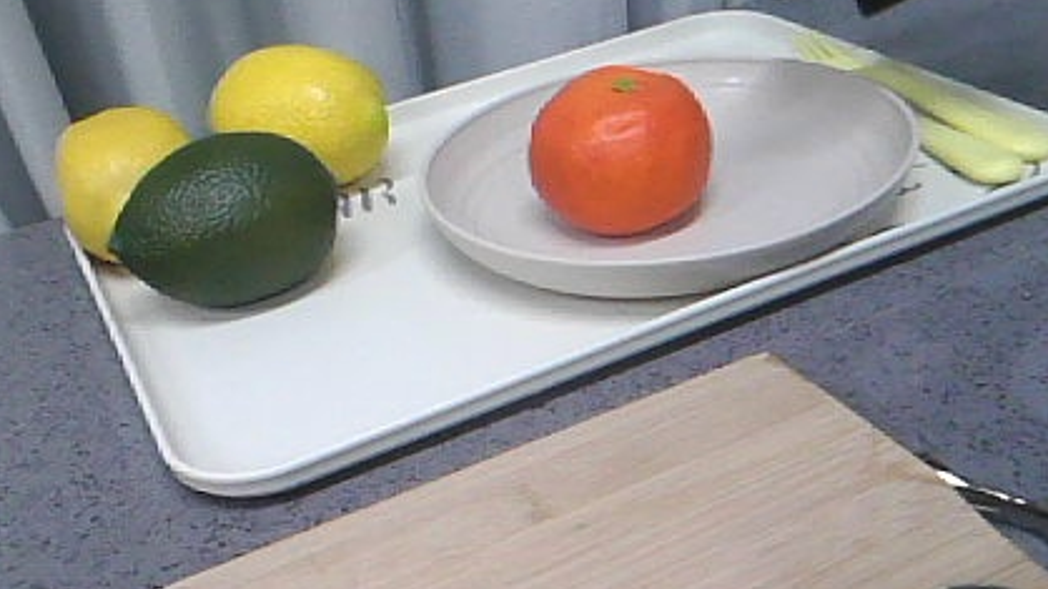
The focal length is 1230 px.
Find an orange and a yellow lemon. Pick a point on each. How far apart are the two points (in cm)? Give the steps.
Orange: pixel (623, 141), depth ≈ 45.1 cm
Yellow lemon: pixel (317, 96), depth ≈ 52.5 cm
Offset in the image plane ≈ 12.7 cm
Depth offset = 52.5 - 45.1 = 7.4 cm
Distance = √(offset in the image plane² + depth offset²) = √(12.7² + 7.4²) = 14.7 cm
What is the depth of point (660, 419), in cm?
36.6
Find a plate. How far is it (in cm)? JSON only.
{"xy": [818, 146], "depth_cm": 52.9}
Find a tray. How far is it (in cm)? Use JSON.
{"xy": [409, 339], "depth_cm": 44.8}
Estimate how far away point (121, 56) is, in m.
0.603
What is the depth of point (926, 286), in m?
0.437
